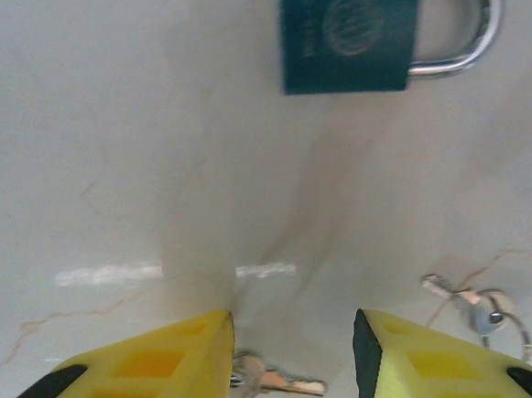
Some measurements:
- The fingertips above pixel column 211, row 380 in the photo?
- Yes
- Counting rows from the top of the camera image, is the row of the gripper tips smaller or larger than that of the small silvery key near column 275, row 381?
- Smaller
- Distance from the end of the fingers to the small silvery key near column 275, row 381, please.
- Roughly 2.8 centimeters
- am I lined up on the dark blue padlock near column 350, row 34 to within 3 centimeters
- No
